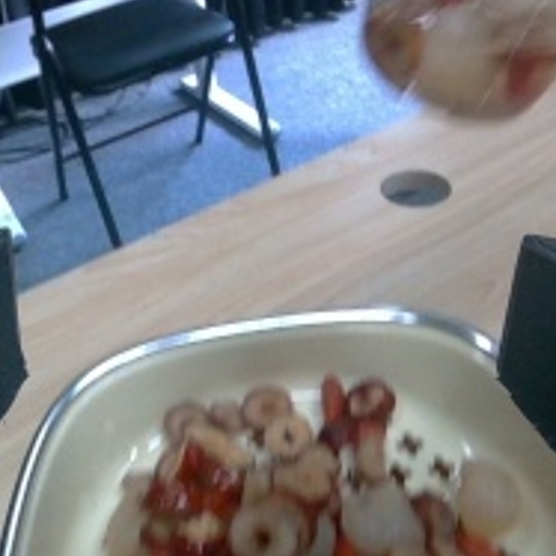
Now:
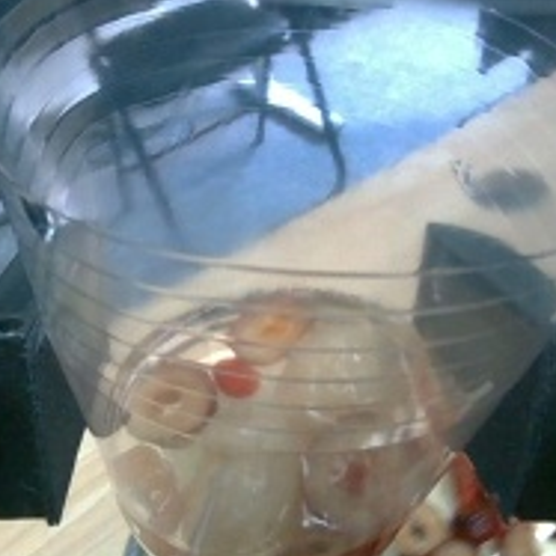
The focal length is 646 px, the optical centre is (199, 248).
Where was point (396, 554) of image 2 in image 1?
[270, 454]
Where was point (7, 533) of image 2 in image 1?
out of view
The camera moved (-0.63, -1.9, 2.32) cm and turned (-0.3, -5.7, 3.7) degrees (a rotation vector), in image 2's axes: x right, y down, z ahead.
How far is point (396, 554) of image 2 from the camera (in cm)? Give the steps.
In image 1: (270, 454)
Lens distortion: small
Corrected for the turn = (270, 454) rotated by (0.3, 5.7, -3.7) degrees = (349, 447)
Disparity in y = 447 - 554 = -107 px
Pixels from centre = 447 - 248 = 199 px
Depth = (focal length * move down - pixels from centre * move ahead) / disparity = (646 * (-1.9) - 199 * 2.32) / (-107) = (-1227.4 - 461.68) / (-107) = -1689.08 / (-107) = 15.8 cm
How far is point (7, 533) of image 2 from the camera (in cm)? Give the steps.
In image 1: out of view, so can't triangulate
Depth by eye ~ 32.1 cm
